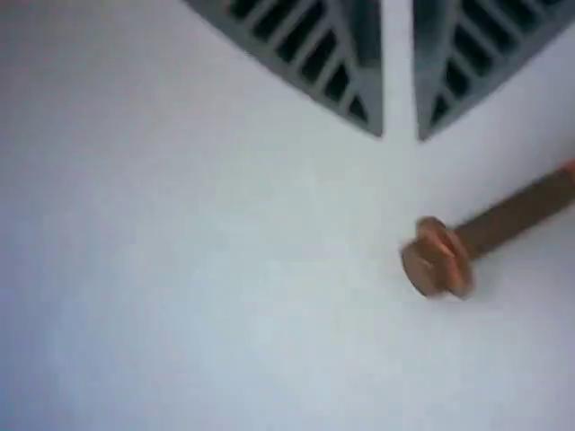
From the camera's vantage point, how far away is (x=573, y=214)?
0.210 m

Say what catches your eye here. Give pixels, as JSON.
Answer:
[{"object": "copper bolt", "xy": [467, 247]}]
